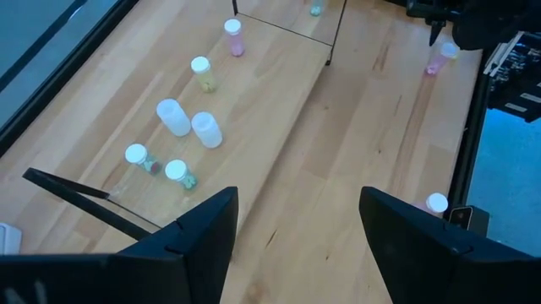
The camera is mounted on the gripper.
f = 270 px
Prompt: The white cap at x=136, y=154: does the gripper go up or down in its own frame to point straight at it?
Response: Down

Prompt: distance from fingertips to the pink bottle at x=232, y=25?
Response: About 40.4 cm

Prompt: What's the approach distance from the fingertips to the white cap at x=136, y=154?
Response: About 23.9 cm

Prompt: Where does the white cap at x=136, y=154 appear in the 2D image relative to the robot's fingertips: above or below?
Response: Above

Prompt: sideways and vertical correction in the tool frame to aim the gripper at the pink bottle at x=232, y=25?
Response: Left 7.7 cm, up 10.0 cm

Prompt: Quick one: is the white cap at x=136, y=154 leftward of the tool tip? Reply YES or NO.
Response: YES

